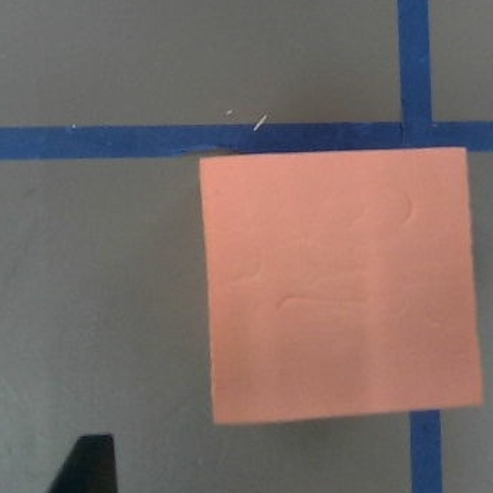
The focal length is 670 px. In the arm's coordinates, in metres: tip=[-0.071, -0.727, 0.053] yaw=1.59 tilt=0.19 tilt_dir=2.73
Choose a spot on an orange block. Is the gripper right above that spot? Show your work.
Orange block: at (341, 284)
Spot straight below the gripper: (293, 401)
Error right in the picture ≈ 0.005 m
Error up in the picture ≈ 0.039 m
Picture right, in the arm's axes = (cos(yaw), sin(yaw)) = (cos(1.59), sin(1.59)) = (-0.019, 1.000)
Picture up, in the arm's axes = (-sin(yaw), cos(yaw)) = (-1.000, -0.019)
Move = error right × picture right + error up × picture up = 0.005 × (-0.019, 1.000) + 0.039 × (-1.000, -0.019) = (-0.039, 0.004) m
Goal = tip + move = (-0.071, -0.727) + (-0.039, 0.004) = (-0.110, -0.723) m
Length of the move = √((-0.039)² + 0.004²) = 0.039 m
Lined up (within 0.02 m)? 0.039 ≥ 0.02, so no
